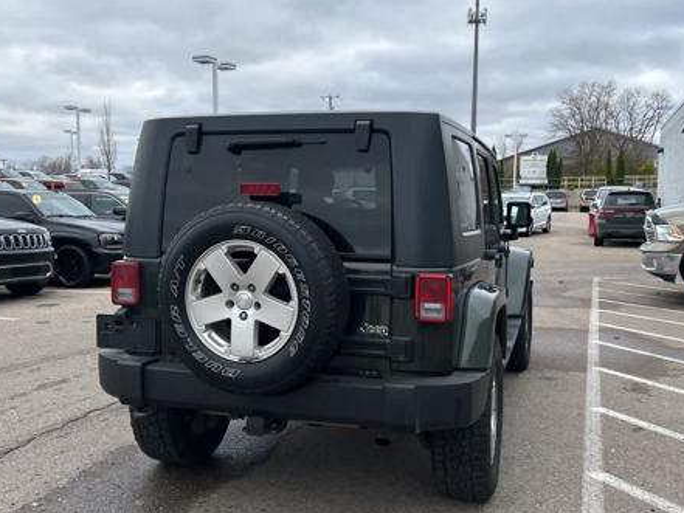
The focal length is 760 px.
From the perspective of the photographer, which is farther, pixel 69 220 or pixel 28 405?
pixel 69 220

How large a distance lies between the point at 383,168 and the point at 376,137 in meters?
0.15

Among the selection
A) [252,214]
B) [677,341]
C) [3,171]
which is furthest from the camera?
[3,171]

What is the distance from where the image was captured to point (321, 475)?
4.10m

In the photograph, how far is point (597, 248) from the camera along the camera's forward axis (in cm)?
2142

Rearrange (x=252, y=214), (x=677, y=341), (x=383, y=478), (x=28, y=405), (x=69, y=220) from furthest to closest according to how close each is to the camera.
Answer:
(x=69, y=220)
(x=677, y=341)
(x=28, y=405)
(x=383, y=478)
(x=252, y=214)

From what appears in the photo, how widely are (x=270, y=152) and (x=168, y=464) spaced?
188 centimetres

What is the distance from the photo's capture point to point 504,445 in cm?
463

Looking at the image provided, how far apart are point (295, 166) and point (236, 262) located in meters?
0.54

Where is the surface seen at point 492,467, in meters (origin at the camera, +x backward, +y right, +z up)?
(-3.70, 0.74, -1.03)

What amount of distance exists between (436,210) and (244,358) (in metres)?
1.04

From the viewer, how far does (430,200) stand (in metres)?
3.25

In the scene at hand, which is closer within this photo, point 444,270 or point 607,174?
point 444,270

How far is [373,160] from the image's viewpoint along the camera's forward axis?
11.0ft

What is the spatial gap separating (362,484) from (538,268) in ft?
41.6

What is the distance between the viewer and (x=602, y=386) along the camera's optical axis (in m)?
6.10

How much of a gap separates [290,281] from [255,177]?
2.08 feet

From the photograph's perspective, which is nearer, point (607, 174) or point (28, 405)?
point (28, 405)

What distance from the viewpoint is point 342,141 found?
3.38 m

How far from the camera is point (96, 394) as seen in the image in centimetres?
564

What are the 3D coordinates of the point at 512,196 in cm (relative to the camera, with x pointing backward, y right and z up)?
(-2379, 534, 189)

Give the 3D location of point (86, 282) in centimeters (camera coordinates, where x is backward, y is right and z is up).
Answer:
(-1221, -416, -43)

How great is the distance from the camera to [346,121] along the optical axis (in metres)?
3.37
